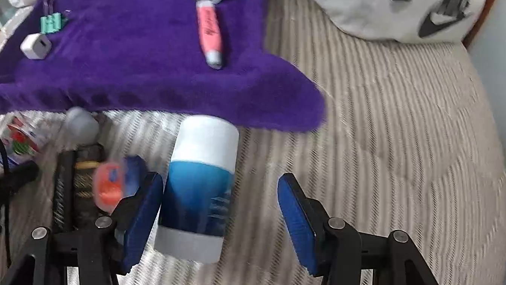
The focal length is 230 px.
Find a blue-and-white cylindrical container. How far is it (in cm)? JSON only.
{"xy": [194, 210], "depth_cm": 10.2}
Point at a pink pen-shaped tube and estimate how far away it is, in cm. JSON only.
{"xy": [209, 30], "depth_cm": 18.7}
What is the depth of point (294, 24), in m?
0.212
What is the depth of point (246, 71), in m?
0.133
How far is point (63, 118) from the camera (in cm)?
17.4
